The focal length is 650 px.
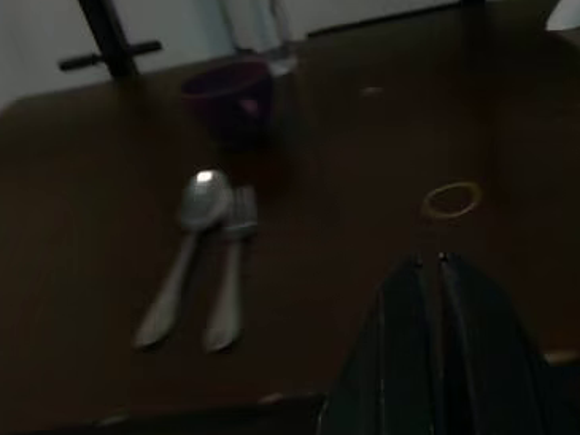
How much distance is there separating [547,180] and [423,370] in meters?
0.385

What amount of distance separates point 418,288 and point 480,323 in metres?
0.013

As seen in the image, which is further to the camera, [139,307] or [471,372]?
[139,307]

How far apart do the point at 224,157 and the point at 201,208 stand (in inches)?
4.67

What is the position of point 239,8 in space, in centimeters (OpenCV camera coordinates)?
(-6.0, -24.9, 76.5)

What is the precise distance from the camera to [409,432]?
0.069 meters

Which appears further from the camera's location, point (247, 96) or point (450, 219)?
point (247, 96)

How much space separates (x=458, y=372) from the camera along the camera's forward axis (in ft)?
0.256

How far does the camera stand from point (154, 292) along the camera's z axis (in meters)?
0.435

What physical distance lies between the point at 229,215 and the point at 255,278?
0.089 metres

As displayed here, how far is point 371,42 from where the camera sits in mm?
824

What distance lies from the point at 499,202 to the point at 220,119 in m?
0.293

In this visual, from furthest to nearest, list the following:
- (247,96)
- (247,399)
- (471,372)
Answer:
(247,96)
(247,399)
(471,372)

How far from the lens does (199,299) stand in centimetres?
41.2

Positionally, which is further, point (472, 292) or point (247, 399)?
point (247, 399)

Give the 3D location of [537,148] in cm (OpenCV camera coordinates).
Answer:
(18.7, -5.2, 46.5)

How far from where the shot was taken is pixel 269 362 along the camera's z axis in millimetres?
344

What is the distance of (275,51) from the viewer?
79.7 cm

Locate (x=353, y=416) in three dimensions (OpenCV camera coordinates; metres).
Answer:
(0.007, 0.023, 0.074)

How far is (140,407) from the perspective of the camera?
0.344 metres

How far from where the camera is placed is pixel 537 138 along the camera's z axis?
480 mm

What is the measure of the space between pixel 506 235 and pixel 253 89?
0.962 feet

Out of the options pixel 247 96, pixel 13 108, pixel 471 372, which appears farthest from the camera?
pixel 13 108
